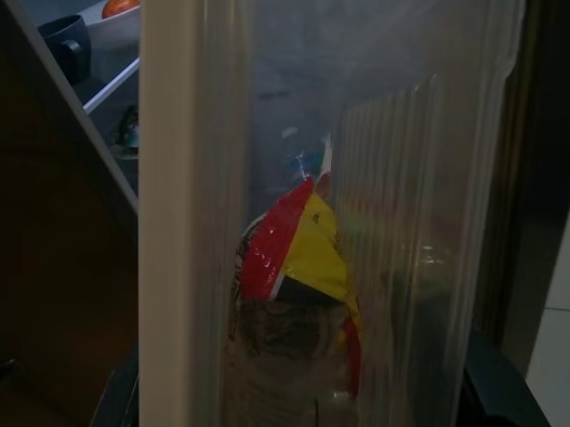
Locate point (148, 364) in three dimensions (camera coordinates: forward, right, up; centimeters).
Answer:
(6.3, -2.0, -2.2)

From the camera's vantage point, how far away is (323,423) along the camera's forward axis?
0.298 ft

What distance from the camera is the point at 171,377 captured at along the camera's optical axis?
0.063 meters

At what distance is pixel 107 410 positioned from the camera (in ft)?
0.235

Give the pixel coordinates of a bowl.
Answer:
[123,25]

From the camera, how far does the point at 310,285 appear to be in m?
0.078

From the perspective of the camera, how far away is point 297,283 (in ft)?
0.251

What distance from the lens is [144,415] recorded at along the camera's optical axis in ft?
0.210

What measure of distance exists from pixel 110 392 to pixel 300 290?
1.46 inches

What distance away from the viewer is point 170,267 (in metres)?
0.064

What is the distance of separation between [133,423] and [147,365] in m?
0.015

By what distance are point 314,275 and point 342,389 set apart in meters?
0.026

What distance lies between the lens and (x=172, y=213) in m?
0.063

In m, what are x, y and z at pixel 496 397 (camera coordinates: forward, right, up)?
(0.071, 0.033, -0.029)

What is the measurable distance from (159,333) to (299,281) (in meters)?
0.025
